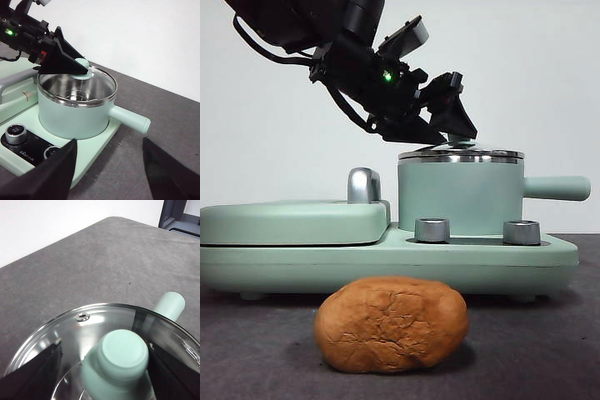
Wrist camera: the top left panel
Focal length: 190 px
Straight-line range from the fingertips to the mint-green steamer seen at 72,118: 22.0 centimetres.
